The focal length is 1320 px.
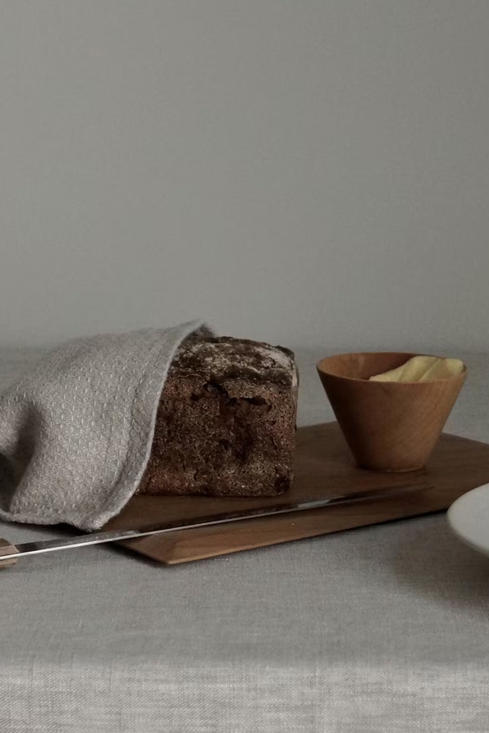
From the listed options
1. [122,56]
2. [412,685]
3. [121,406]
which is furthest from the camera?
[122,56]

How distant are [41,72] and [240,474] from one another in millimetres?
848

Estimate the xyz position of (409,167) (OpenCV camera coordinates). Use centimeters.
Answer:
(21, -25, 163)

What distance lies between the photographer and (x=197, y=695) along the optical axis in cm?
63

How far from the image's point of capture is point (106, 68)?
5.23 ft

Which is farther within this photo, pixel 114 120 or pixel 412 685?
pixel 114 120

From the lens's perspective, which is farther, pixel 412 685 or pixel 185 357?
pixel 185 357

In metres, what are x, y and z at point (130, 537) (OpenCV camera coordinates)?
(-0.07, 0.10, 0.82)

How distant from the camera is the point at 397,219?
5.40ft

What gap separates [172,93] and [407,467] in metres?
0.79

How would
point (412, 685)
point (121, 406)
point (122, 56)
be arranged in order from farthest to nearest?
point (122, 56) > point (121, 406) > point (412, 685)

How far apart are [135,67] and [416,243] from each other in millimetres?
415

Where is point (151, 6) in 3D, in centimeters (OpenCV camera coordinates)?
(-11, -44, 158)

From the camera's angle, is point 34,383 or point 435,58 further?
point 435,58

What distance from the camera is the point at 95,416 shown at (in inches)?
35.2

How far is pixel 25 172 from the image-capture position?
162 cm

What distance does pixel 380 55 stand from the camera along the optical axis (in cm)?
160

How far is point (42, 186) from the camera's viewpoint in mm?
1627

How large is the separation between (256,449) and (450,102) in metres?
0.85

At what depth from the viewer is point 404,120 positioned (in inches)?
63.7

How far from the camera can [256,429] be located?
90 centimetres

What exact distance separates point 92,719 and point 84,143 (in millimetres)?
1084

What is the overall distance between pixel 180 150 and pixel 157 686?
107 centimetres
